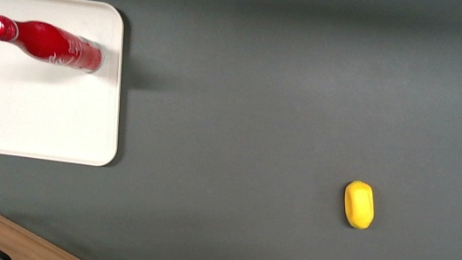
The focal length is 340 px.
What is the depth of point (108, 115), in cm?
57.9
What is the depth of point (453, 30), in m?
0.56
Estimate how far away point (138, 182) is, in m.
0.60
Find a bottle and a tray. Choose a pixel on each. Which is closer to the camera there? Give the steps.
Bottle: pixel (42, 41), depth ≈ 43.5 cm
Tray: pixel (58, 114), depth ≈ 57.8 cm
Depths: 43.5 < 57.8
Closer: bottle
